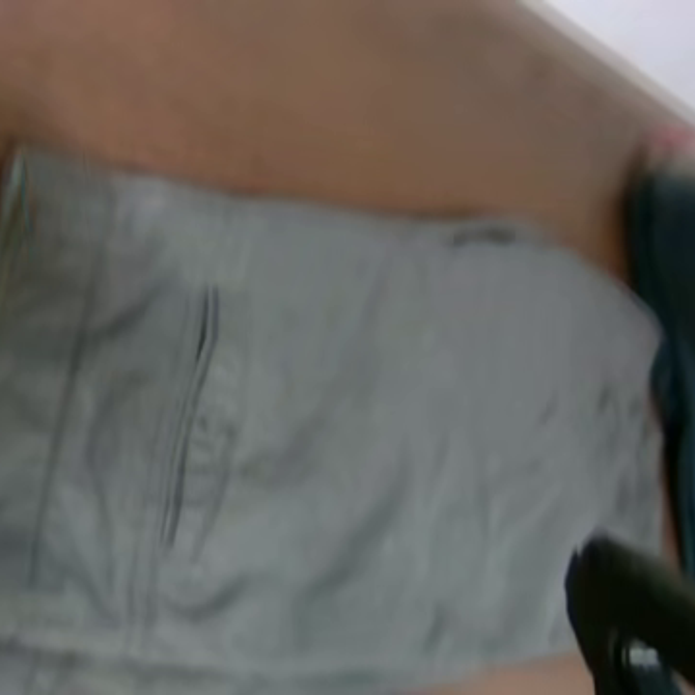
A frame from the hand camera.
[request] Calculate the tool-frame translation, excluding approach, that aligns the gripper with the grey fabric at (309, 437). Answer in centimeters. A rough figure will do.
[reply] 2 right; 13 down
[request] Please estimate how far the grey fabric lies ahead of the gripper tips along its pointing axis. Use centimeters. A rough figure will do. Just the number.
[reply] 22
